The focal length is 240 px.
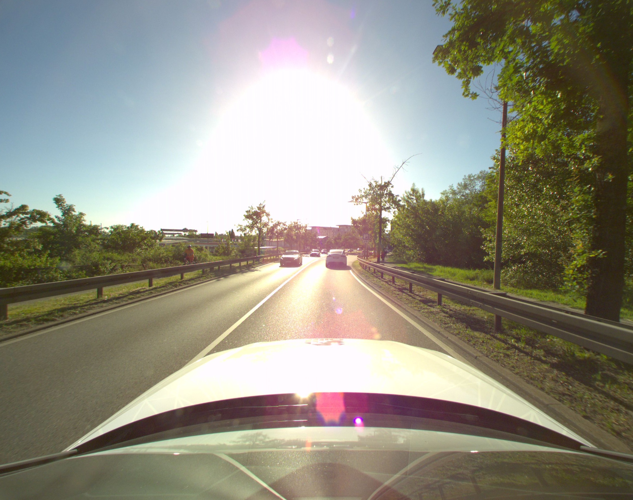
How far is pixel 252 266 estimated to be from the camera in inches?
776

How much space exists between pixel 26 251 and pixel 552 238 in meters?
20.5

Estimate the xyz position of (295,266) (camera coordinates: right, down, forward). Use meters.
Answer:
(-2.28, 1.63, 21.34)

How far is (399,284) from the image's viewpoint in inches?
383

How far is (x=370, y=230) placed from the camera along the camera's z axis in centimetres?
2592

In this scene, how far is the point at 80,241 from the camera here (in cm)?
1350

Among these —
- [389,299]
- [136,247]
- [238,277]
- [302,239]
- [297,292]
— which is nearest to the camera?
[389,299]

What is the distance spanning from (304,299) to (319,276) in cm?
685

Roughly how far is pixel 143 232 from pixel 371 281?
735 inches

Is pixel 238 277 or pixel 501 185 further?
pixel 238 277

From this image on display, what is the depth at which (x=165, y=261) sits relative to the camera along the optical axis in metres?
16.5

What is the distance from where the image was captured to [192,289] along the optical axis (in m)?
9.17

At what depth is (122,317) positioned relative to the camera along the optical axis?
5393mm

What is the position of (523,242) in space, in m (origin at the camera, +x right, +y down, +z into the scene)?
(7.80, -0.24, 9.12)

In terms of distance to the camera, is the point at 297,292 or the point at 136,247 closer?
the point at 297,292

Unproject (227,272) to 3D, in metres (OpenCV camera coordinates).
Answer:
(-5.76, 1.44, 14.61)

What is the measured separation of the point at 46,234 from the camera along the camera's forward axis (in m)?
12.2

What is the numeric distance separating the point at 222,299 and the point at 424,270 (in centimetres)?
1420

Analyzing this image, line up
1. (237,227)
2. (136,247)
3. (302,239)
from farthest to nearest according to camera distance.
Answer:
1. (302,239)
2. (237,227)
3. (136,247)

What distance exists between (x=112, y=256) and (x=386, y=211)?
49.8ft

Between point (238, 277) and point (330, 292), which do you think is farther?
point (238, 277)

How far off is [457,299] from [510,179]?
7.97 m

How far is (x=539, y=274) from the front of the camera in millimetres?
10623
